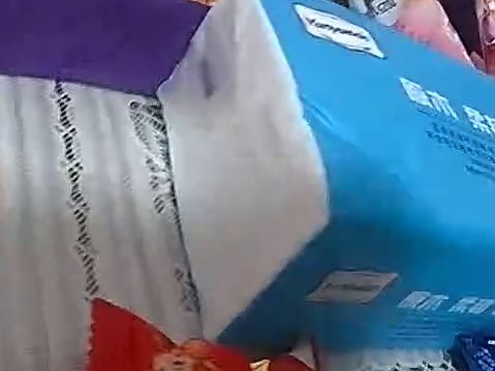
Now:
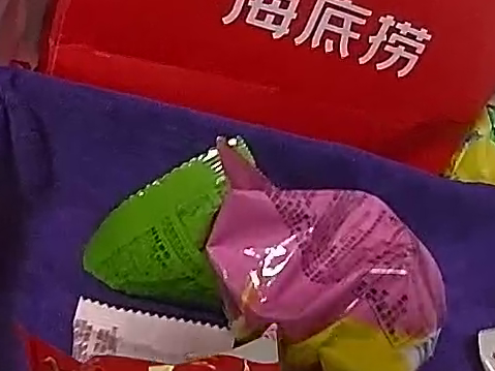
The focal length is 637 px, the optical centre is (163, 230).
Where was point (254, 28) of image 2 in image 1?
out of view
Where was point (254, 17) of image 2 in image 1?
out of view
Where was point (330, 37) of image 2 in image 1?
out of view
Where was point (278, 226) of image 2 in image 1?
out of view
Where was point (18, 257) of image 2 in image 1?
out of view
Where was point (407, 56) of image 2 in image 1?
out of view
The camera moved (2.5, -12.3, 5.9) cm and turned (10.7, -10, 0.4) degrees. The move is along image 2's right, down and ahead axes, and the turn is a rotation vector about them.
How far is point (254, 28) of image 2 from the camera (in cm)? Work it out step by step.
In image 1: out of view, so can't triangulate
Depth by eye ≈ 25.9 cm
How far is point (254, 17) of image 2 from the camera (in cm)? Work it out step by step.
In image 1: out of view, so can't triangulate
Depth by eye ≈ 25.5 cm
